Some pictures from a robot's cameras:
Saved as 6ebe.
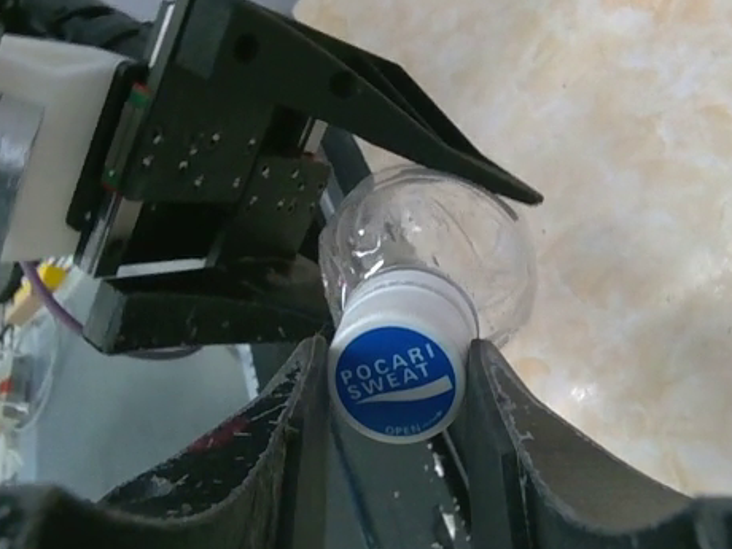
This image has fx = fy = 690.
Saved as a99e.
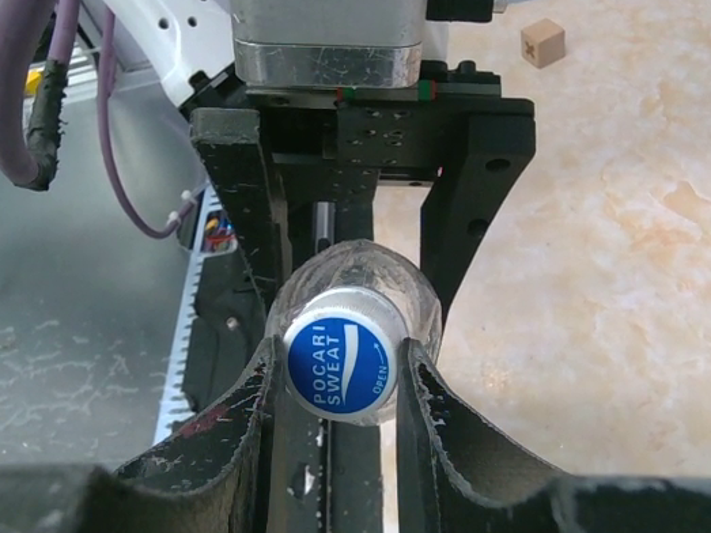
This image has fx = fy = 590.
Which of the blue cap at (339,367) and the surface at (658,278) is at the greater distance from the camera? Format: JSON {"value": "surface at (658,278)"}
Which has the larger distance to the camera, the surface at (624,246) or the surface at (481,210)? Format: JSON {"value": "surface at (624,246)"}
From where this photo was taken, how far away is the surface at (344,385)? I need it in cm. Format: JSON {"value_cm": 13.9}
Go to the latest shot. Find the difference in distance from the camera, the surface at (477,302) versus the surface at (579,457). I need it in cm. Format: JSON {"value_cm": 8.4}
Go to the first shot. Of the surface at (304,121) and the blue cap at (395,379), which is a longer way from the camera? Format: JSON {"value": "surface at (304,121)"}
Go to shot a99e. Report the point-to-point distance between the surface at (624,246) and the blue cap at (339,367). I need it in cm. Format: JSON {"value_cm": 35.8}
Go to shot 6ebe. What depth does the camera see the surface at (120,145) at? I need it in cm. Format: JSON {"value_cm": 18.6}
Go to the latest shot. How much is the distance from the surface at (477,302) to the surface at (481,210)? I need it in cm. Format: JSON {"value_cm": 24.3}
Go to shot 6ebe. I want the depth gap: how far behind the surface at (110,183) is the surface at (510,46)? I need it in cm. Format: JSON {"value_cm": 24.0}
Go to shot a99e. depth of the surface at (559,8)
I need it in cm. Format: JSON {"value_cm": 62.6}
